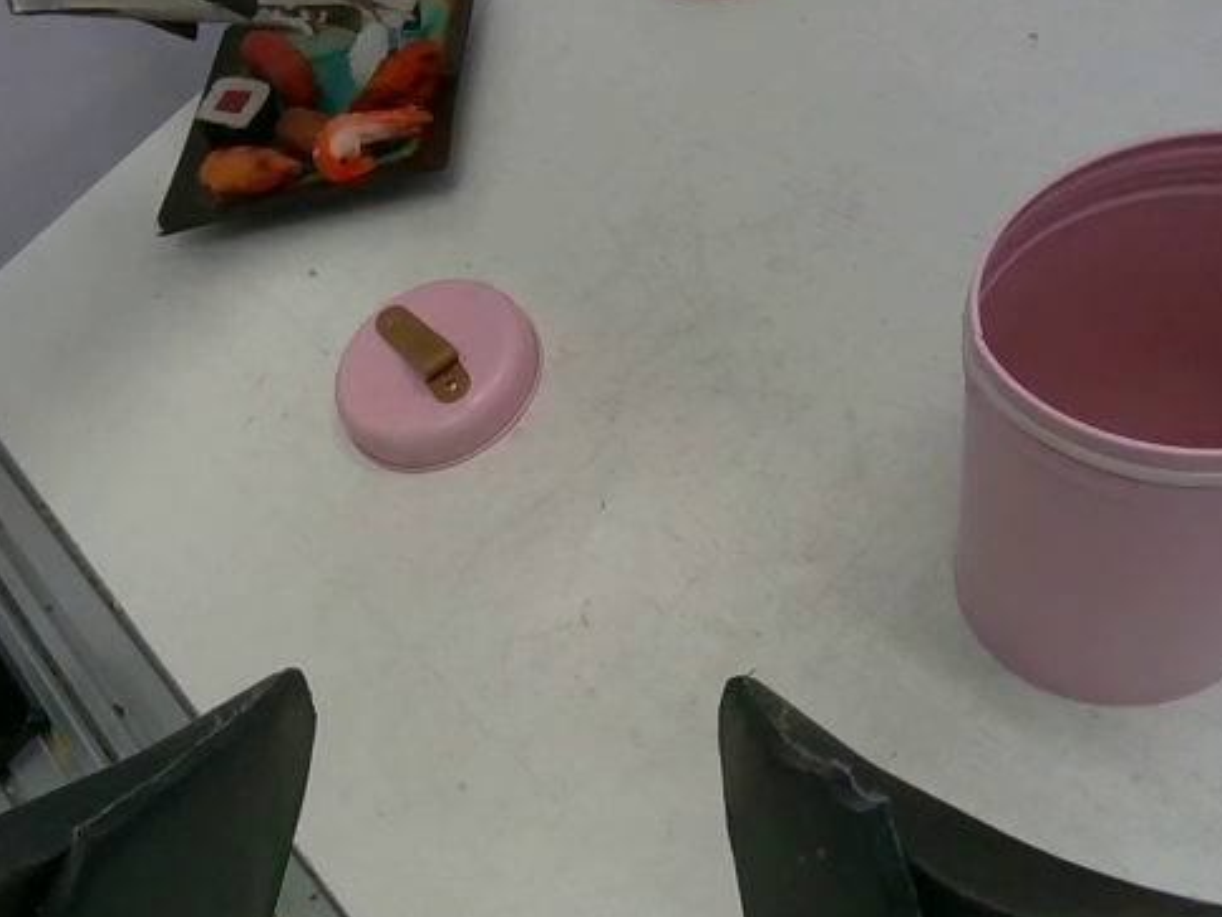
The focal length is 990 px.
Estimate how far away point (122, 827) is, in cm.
8.8
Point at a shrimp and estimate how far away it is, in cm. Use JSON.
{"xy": [338, 152], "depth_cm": 58.6}
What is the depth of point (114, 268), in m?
0.665
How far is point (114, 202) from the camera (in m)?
0.701
